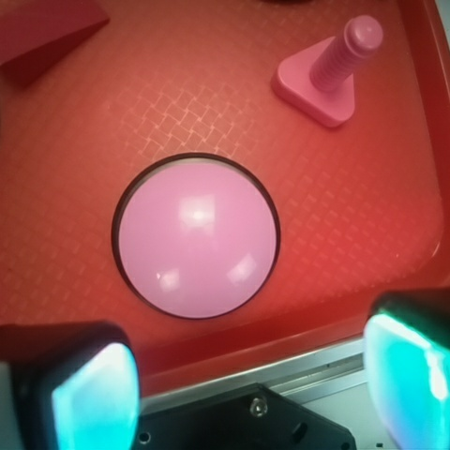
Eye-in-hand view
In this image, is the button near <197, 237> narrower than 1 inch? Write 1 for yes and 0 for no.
0

